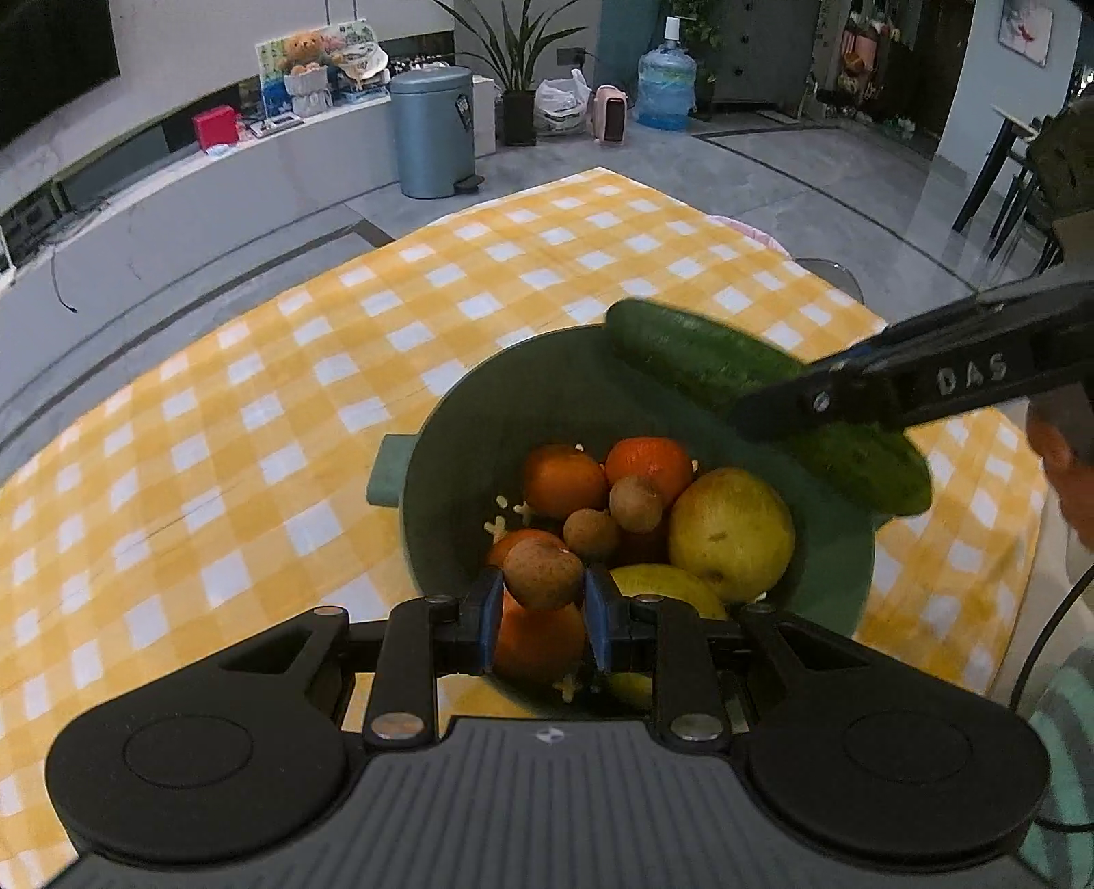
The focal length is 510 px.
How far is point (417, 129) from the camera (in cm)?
123.1
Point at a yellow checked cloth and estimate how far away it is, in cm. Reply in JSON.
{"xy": [199, 511], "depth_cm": 26.6}
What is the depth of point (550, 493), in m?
0.247
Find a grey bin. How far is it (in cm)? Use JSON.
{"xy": [431, 103], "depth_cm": 116.4}
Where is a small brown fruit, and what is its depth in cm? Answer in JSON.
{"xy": [636, 505], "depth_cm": 22.6}
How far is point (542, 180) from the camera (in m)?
1.510
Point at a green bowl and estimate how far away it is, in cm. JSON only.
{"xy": [564, 387], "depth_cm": 26.2}
